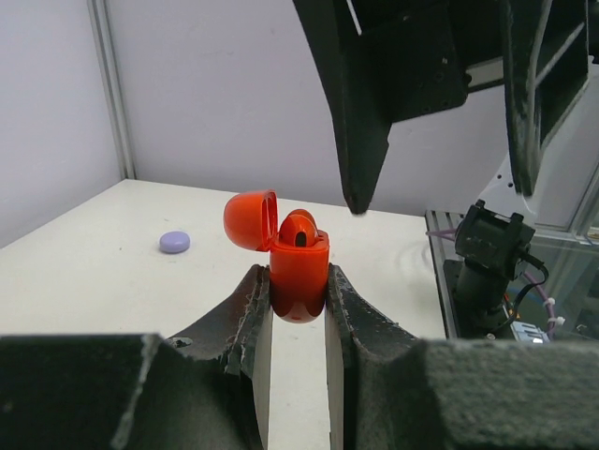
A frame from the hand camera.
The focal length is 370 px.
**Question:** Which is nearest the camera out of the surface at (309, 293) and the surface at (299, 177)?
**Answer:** the surface at (309, 293)

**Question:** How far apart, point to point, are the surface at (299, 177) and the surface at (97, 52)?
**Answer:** 50.9 cm

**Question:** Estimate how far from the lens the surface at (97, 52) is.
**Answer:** 77.8 cm

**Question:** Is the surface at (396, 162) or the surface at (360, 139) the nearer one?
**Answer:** the surface at (360, 139)

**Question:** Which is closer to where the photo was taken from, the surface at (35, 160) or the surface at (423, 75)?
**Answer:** the surface at (423, 75)

